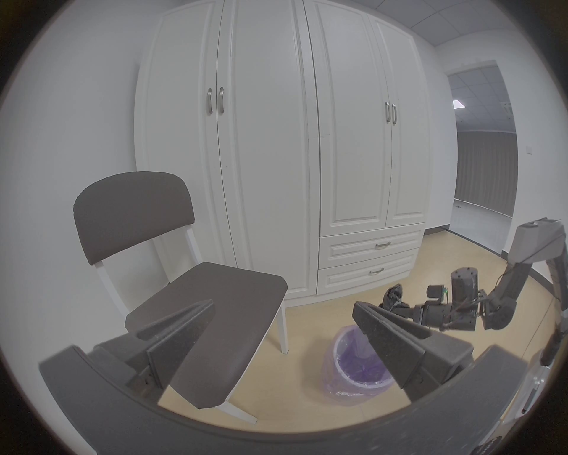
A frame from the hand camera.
From where this photo was taken, how far away is the point at <345, 238>? No need to be exact. Say it as you would aloud.
Seven hundred thirty-seven millimetres.
If I'm looking through this camera, how far away is the point at <252, 252>? No need to be exact. Say it as you would aloud.
Six hundred ninety millimetres.
Compute the depth of the point at <285, 237> in camera coordinates. No need to be exact. Say it as you would aloud.
Six hundred eighty-seven millimetres.
Roughly how much farther back than the point at <221, 99> is the point at <422, 234>? No need to be exact. Say it as you would aloud.
Three hundred seventy-four millimetres.
Depth estimate for the point at <409, 198>, please. No need to be exact. Say it as you would aloud.
Seven hundred twenty-four millimetres.
